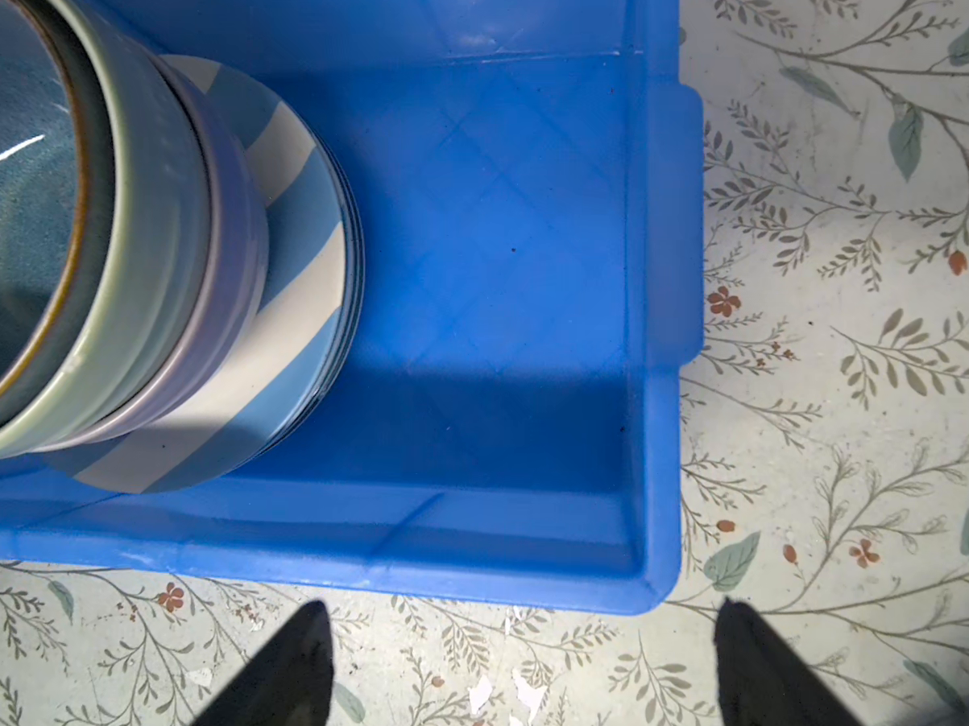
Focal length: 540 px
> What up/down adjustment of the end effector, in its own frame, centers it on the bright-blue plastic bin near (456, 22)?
0.091 m up
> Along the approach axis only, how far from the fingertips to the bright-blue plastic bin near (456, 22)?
Approximately 0.235 m
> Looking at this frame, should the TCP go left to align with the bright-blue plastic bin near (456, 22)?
Yes
